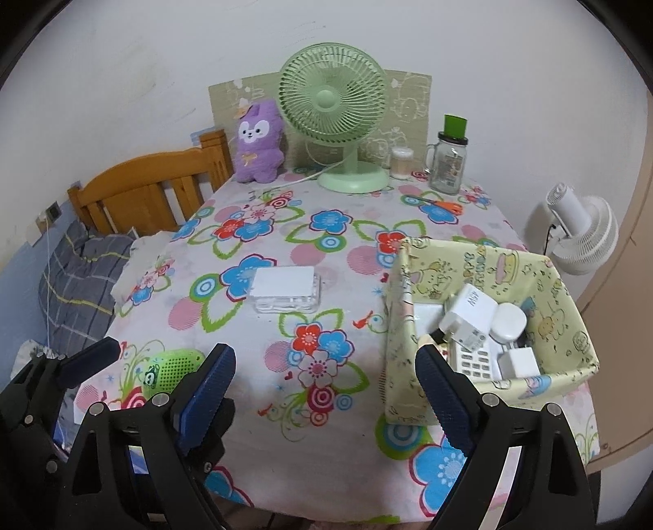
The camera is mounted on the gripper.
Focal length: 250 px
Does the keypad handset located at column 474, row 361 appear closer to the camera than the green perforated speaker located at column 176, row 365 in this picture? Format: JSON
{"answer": true}
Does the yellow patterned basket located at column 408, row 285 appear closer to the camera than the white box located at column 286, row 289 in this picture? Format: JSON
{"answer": true}
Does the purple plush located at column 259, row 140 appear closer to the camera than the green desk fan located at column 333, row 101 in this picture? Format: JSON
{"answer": false}
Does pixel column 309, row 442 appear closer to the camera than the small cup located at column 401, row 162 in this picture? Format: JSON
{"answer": true}
